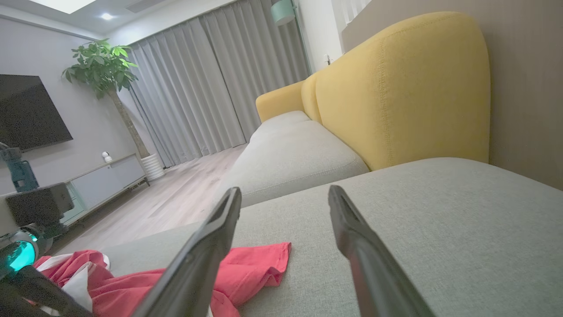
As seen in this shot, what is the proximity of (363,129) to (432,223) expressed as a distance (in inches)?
18.47

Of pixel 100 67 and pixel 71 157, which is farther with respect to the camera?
pixel 100 67

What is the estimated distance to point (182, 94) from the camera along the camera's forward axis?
3.710 metres

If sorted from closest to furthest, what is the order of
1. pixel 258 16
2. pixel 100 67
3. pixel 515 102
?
pixel 515 102 < pixel 100 67 < pixel 258 16

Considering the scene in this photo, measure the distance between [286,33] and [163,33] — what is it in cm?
196.2

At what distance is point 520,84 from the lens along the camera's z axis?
1.527 feet

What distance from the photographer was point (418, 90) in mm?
528

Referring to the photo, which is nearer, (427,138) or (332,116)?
(427,138)

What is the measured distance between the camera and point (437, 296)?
20.1cm

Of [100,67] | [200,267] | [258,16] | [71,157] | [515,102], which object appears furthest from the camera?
[258,16]

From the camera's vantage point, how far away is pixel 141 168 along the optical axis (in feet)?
9.800

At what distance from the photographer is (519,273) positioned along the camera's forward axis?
0.636ft

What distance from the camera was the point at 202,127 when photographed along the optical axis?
12.790 feet

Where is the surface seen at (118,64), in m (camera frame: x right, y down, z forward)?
(-2.236, -1.524, 2.886)

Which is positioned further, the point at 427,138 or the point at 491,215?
the point at 427,138

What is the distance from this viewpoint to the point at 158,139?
3.986 meters

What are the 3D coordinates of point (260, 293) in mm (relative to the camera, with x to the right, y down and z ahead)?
(-26, 142, 260)

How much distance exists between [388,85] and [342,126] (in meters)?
0.418

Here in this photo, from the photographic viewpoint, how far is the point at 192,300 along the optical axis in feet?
0.200

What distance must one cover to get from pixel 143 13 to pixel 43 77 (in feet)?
5.848

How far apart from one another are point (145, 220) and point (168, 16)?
3.270m

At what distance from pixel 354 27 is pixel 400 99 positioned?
1116 mm

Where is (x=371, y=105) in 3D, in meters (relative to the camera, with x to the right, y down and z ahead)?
(0.251, -0.198, 0.603)
